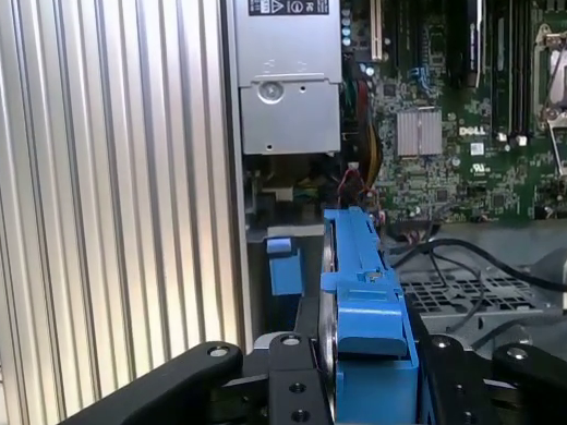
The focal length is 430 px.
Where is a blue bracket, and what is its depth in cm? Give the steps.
Position in the image: (284, 254)
Opposite edges: (282, 238), (286, 294)
Size in the image = sqrt((286 - 282)^2 + (294 - 238)^2) = 56 px
True size: about 4.0 cm
Depth = focal length * true size / size in the image = 430 * 4.0 / 56 = 30.7 cm
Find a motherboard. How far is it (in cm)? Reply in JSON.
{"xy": [499, 47], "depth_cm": 40.2}
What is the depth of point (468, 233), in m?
0.442
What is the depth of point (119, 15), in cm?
42.2
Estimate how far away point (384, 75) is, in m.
0.415
